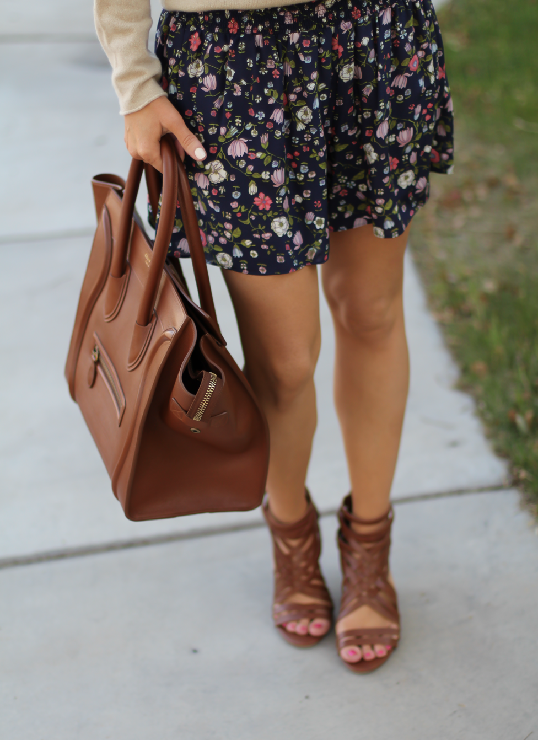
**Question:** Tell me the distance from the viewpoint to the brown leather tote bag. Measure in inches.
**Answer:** 40.5

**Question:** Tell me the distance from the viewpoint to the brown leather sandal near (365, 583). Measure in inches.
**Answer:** 51.4

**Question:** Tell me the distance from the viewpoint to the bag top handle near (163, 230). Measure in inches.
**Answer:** 40.6

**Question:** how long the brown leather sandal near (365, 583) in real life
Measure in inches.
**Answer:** 8.7

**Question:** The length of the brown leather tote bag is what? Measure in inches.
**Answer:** 14.2

